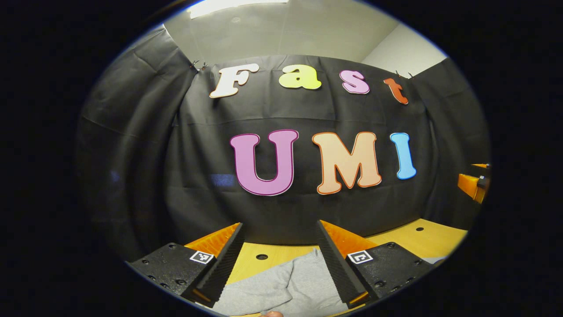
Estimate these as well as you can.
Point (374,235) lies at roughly 20.3 inches from the camera.
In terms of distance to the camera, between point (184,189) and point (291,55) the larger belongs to point (291,55).
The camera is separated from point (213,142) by 25.2 inches.
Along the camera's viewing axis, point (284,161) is 22.7 inches out.
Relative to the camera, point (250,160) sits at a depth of 24.5 inches.
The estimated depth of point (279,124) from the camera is 25.2 inches.
